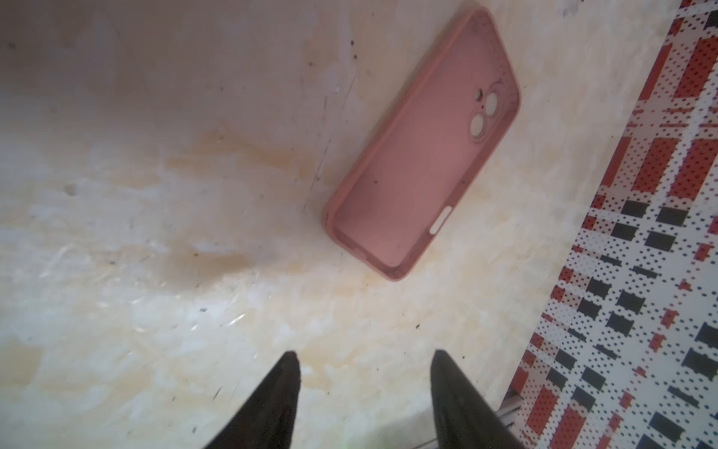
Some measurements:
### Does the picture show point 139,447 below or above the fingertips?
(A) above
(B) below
(B) below

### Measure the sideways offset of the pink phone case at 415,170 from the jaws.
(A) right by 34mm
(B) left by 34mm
(A) right by 34mm

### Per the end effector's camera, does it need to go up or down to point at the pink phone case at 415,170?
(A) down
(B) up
(B) up

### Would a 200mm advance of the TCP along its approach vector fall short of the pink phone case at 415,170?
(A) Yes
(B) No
(B) No

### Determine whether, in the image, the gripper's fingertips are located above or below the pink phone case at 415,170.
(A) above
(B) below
(B) below

